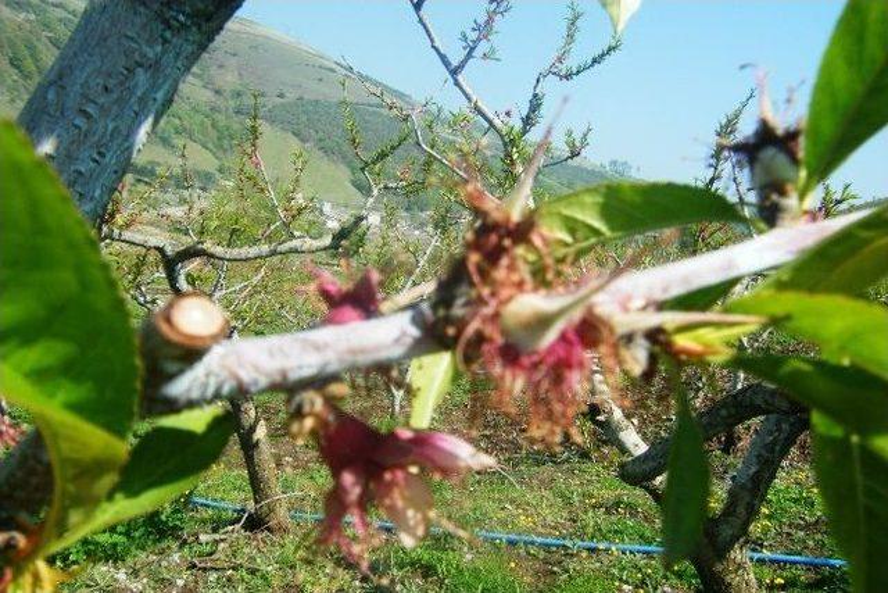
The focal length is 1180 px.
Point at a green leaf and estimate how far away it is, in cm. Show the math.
Position in the image: (627, 213)
Edge pixels: (539, 222), (733, 206)
Size in the image = √((733 - 539)² + (222 - 206)²) = 195 px
Actual size ≈ 3.2 cm
Depth = focal length · actual size / size in the image = 1180 · 3.2 / 195 = 19.4 cm
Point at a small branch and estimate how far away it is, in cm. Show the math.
Position in the image: (418, 333)
Edge pixels: (151, 395), (856, 217)
Size in the image = √((856 - 151)² + (395 - 217)²) = 727 px
Actual size ≈ 10.4 cm
Depth = focal length · actual size / size in the image = 1180 · 10.4 / 727 = 16.9 cm
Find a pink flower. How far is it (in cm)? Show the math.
Position in the image: (383, 477)
Edge pixels: (333, 485), (494, 461)
Size in the image = √((494 - 333)² + (485 - 461)²) = 163 px
Actual size ≈ 2.6 cm
Depth = focal length · actual size / size in the image = 1180 · 2.6 / 163 = 18.8 cm
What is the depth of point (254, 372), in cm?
16.8
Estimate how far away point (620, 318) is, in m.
0.172
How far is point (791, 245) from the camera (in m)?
0.184
